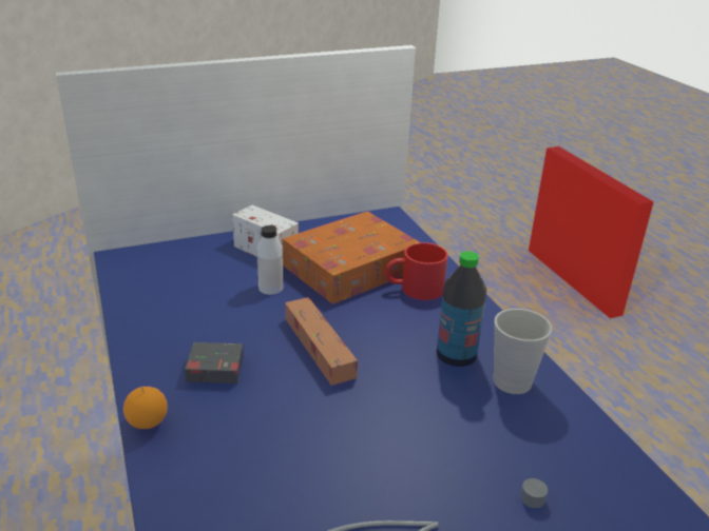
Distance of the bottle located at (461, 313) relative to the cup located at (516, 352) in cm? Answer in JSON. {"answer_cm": 10.8}
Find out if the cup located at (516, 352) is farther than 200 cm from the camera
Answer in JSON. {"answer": false}
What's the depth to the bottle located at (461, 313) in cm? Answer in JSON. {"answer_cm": 115.1}
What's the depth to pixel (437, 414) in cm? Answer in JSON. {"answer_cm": 110.2}
